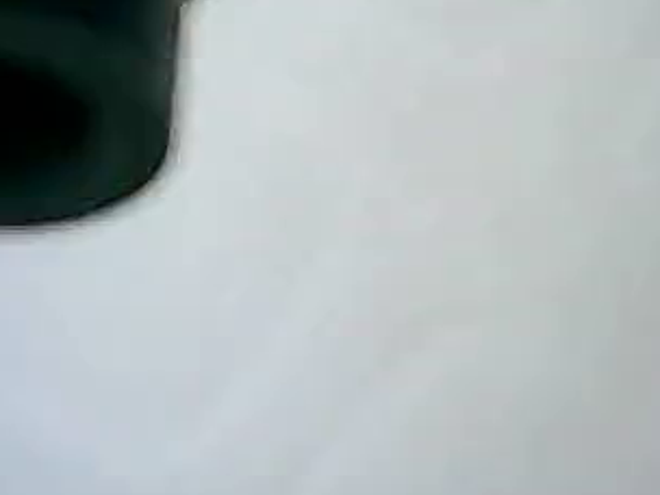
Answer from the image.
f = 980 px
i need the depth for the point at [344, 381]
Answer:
Depth: 294 millimetres.
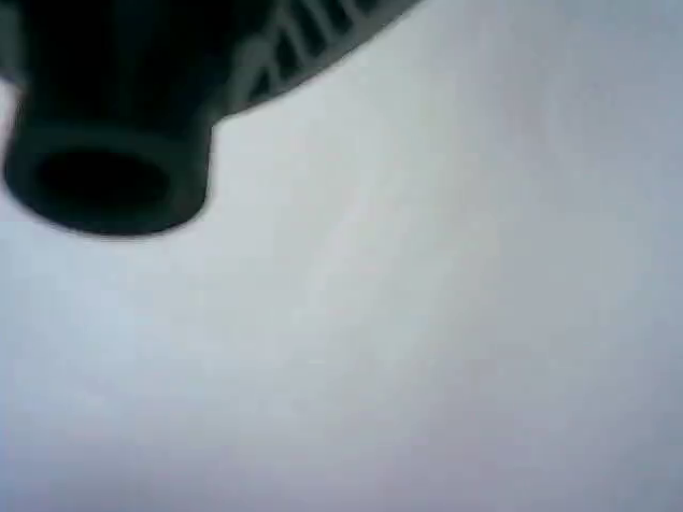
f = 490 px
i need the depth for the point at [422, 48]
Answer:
Depth: 178 millimetres.
